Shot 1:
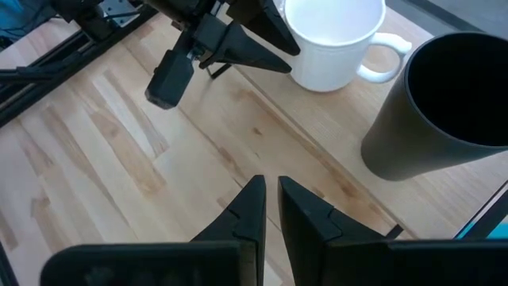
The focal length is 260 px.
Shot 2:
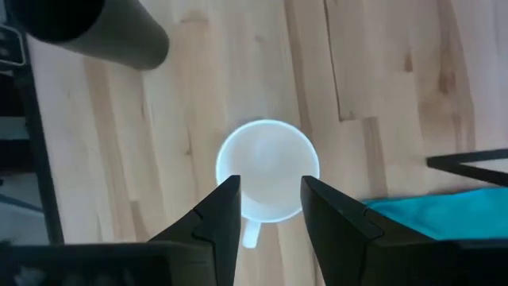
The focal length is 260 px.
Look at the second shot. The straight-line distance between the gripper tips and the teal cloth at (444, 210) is 27.6 cm.
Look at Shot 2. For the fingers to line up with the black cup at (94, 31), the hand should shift 12.4 cm to the left.
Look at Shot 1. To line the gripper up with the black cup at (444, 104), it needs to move 14.1 cm to the right.
